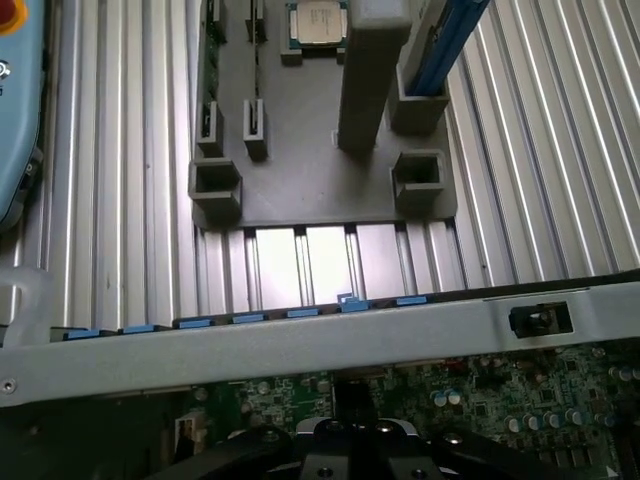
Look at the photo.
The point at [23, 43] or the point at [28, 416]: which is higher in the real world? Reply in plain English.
The point at [28, 416] is higher.

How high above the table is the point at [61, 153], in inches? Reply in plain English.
Its height is 0.0 inches.

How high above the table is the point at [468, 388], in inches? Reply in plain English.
Its height is 0.9 inches.

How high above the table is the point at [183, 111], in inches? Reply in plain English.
Its height is 0.0 inches.

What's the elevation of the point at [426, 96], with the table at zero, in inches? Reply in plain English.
Its height is 1.8 inches.

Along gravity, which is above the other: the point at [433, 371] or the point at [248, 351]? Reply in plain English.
It's the point at [248, 351].

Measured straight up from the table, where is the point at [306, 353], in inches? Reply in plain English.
Its height is 6.9 inches.

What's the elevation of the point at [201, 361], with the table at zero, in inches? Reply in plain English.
It's 6.9 inches up.

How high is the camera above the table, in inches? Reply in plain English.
The camera is at 11.8 inches.

